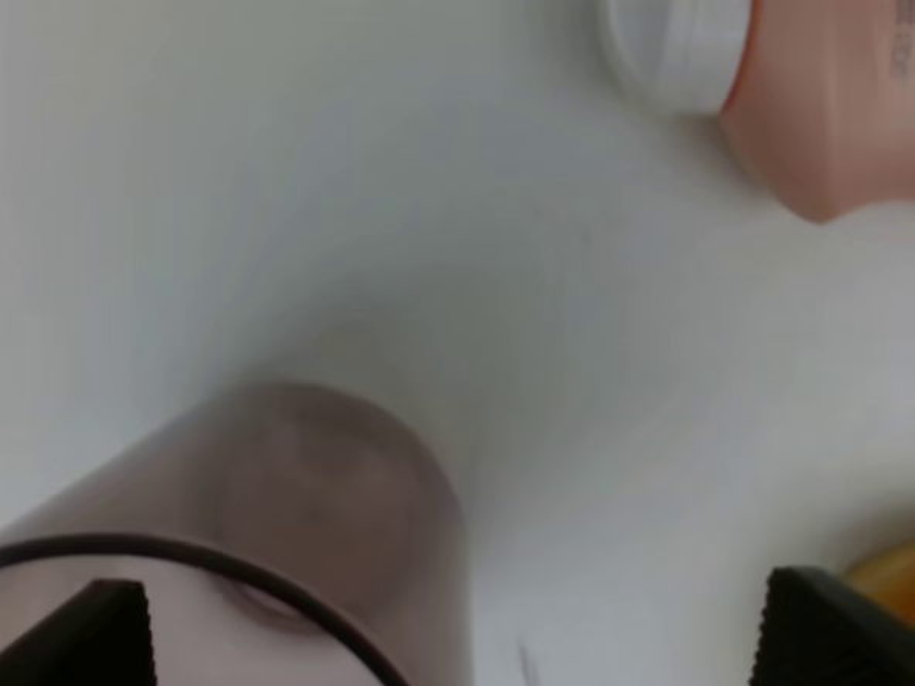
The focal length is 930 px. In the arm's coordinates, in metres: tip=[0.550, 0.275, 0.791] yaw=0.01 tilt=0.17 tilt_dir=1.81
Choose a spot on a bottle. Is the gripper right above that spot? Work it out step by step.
Bottle: pixel (807, 81)
Going straight down, the gripper lands at: (456, 444)
Gap right in the picture ≈ 0.053 m
Gap up in the picture ≈ 0.067 m
Picture right, in the arm's axes = (cos(yaw), sin(yaw)) = (cos(0.01), sin(0.01)) = (1.000, 0.010)
Picture up, in the arm's axes = (-sin(yaw), cos(yaw)) = (-0.010, 1.000)
Move = gap right × picture right + gap up × picture up = 0.053 × (1.000, 0.010) + 0.067 × (-0.010, 1.000) = (0.052, 0.068) m
Target = tip + move = (0.550, 0.275) + (0.052, 0.068) = (0.602, 0.343) m
Length of the move = √(0.052² + 0.068²) = 0.086 m
Lined up (within 0.02 m)? 0.086 ≥ 0.02, so no
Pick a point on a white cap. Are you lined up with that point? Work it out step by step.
White cap: pixel (676, 50)
Going straight down, the gripper lands at: (456, 444)
Gap right in the picture ≈ 0.035 m
Gap up in the picture ≈ 0.073 m
Picture right, in the arm's axes = (cos(yaw), sin(yaw)) = (cos(0.01), sin(0.01)) = (1.000, 0.010)
Picture up, in the arm's axes = (-sin(yaw), cos(yaw)) = (-0.010, 1.000)
Move = gap right × picture right + gap up × picture up = 0.035 × (1.000, 0.010) + 0.073 × (-0.010, 1.000) = (0.034, 0.073) m
Target = tip + move = (0.550, 0.275) + (0.034, 0.073) = (0.584, 0.348) m
Length of the move = √(0.034² + 0.073²) = 0.081 m
Lined up (within 0.02 m)? 0.081 ≥ 0.02, so no
